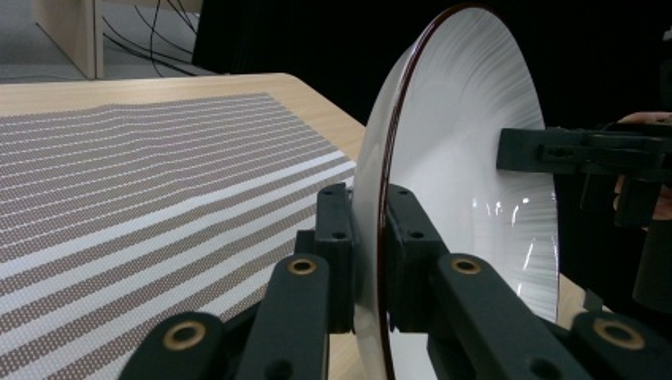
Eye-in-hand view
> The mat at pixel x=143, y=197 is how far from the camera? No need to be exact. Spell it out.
twenty-eight centimetres
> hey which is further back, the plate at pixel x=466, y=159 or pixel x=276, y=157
pixel x=276, y=157
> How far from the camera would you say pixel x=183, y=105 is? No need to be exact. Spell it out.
forty-one centimetres
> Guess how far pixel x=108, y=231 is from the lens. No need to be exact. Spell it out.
twenty-five centimetres
